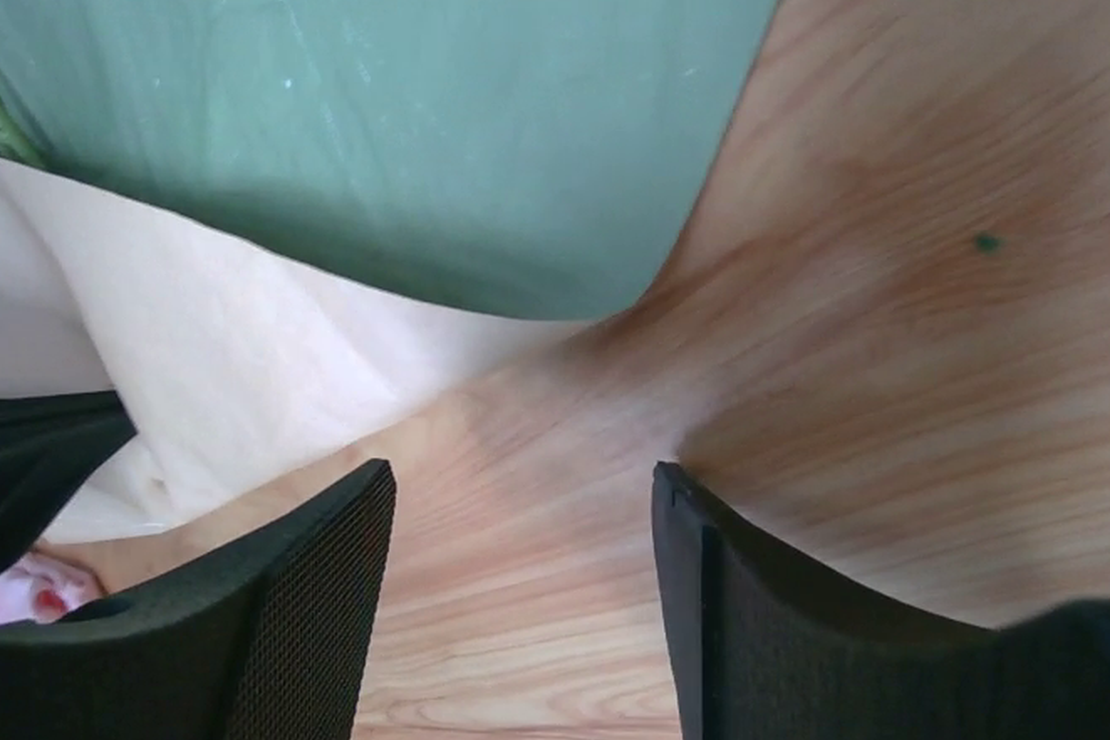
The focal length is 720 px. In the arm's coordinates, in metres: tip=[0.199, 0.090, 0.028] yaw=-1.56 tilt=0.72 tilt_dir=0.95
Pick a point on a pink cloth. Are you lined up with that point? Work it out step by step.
Pink cloth: pixel (42, 588)
Where the gripper would land, going straight down: (573, 443)
Gap right in the image ≈ -0.386 m
Gap up in the image ≈ -0.232 m
Image right, in the arm's axes = (cos(yaw), sin(yaw)) = (cos(-1.56), sin(-1.56)) = (0.011, -1.000)
Image up, in the arm's axes = (-sin(yaw), cos(yaw)) = (1.000, 0.011)
Move = gap right · image right + gap up · image up = -0.386 · (0.011, -1.000) + (-0.232) · (1.000, 0.011) = (-0.236, 0.383) m
New position = tip + move = (0.199, 0.090) + (-0.236, 0.383) = (-0.037, 0.473) m
Length of the move = √((-0.236)² + 0.383²) = 0.450 m
Lined up (within 0.02 m)? 0.450 ≥ 0.02, so no
